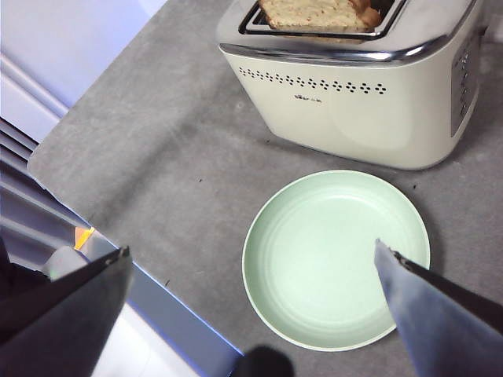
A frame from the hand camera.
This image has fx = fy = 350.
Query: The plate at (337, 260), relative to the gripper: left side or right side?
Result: Right, I think.
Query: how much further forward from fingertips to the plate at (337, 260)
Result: 22.0 centimetres more.
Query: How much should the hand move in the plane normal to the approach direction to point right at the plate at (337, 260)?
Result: It's 8.9 centimetres right and 14.4 centimetres down in the gripper's frame.
